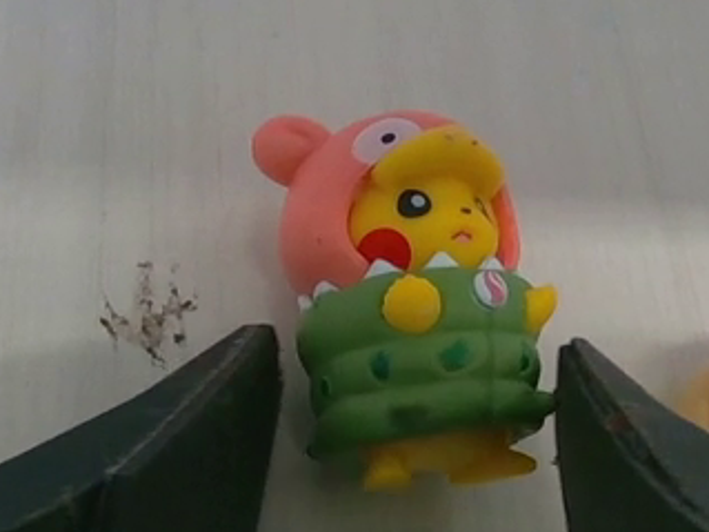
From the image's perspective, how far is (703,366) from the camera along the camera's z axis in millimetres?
181

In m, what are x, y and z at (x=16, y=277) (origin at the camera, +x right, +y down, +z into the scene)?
(-0.056, 0.002, 0.151)

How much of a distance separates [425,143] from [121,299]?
5.9 cm

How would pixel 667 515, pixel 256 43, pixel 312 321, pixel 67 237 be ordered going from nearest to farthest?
pixel 667 515 < pixel 312 321 < pixel 67 237 < pixel 256 43

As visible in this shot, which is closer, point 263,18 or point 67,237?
point 67,237

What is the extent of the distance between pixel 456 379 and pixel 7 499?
6.4 centimetres

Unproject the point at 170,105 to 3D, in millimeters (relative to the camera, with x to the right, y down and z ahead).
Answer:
(-35, -31, 172)

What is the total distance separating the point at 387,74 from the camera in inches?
7.48

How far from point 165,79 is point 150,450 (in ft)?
0.323

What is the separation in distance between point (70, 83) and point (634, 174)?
0.401 feet

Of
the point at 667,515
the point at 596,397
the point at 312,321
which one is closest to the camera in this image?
the point at 667,515

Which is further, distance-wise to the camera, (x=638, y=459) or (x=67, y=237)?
(x=67, y=237)

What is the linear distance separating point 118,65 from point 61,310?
5.1 centimetres

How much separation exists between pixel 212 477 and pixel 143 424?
0.017 metres

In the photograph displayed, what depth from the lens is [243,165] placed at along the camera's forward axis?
171 mm

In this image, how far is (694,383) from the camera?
17.0cm

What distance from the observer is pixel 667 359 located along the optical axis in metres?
0.179

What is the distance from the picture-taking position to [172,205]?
16.4 centimetres

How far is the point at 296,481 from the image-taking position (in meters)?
0.149

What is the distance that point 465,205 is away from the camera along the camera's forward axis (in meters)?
0.135

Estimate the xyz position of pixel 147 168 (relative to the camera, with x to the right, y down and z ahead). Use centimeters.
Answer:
(-3.8, -1.8, 16.5)

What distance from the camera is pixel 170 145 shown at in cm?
16.9

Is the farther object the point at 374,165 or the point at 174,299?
the point at 174,299
